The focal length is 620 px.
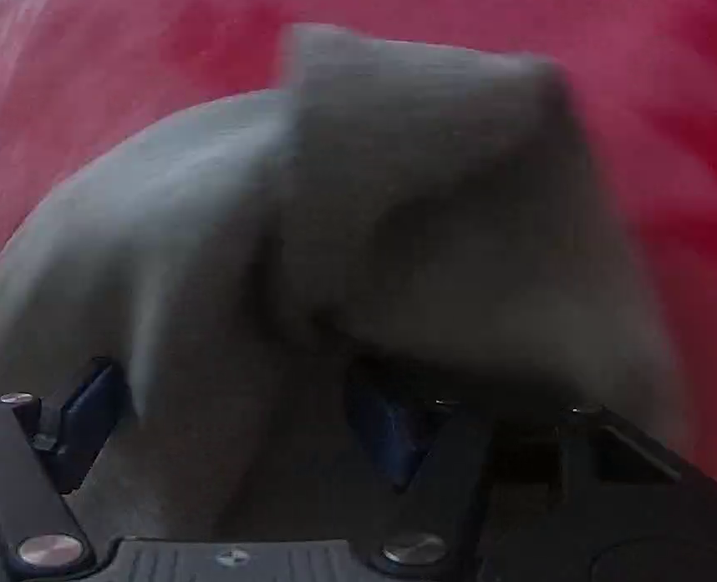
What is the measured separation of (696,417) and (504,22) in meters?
0.137

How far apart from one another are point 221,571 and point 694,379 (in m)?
0.131

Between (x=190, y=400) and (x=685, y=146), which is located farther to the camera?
(x=685, y=146)

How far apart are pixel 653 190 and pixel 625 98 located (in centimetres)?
3.0

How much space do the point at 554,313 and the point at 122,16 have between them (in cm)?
29.5

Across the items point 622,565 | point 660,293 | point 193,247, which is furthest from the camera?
point 660,293

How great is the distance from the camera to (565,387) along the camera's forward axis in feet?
0.338

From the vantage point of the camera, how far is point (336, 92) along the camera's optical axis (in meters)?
0.097

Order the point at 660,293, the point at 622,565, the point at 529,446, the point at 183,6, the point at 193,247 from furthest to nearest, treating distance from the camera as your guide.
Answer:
1. the point at 183,6
2. the point at 660,293
3. the point at 193,247
4. the point at 529,446
5. the point at 622,565

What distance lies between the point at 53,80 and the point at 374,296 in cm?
30.0

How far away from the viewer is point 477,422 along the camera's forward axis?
94 millimetres

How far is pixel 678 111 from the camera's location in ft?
0.522

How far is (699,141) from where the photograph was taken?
0.155m

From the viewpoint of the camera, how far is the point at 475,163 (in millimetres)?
98

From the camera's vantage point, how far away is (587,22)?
17.8 centimetres

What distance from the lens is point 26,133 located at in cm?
31.7

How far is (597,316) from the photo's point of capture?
0.102m

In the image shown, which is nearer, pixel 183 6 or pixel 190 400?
pixel 190 400

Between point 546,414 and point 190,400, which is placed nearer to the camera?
point 546,414

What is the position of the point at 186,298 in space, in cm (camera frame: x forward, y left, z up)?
(11.2, 3.1, -0.2)

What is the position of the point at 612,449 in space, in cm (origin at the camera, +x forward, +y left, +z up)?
(8.9, -3.9, -2.5)

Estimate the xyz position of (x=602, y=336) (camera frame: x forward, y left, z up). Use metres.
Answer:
(0.102, -0.042, -0.009)

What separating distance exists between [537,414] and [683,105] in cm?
11.4
